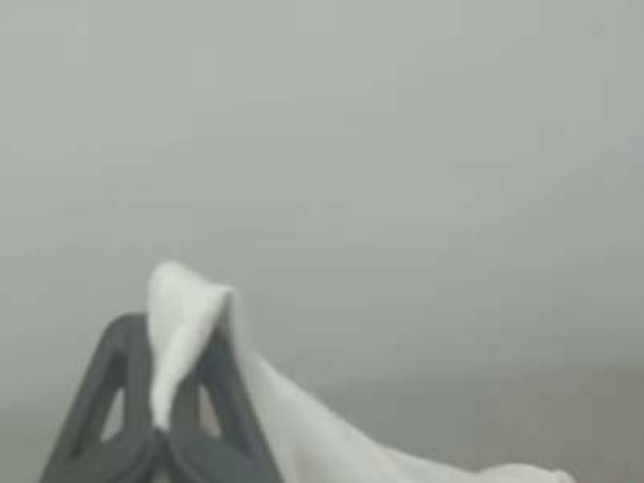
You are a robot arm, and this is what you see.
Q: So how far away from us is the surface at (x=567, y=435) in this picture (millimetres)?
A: 497 millimetres
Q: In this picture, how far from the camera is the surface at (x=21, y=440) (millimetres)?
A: 446 millimetres
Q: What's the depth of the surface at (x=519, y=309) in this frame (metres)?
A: 0.764 metres
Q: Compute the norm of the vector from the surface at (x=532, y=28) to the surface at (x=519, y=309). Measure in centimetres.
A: 25.2 centimetres
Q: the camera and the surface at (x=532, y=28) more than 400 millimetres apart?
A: Yes
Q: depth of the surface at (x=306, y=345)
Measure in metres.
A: 0.705 metres
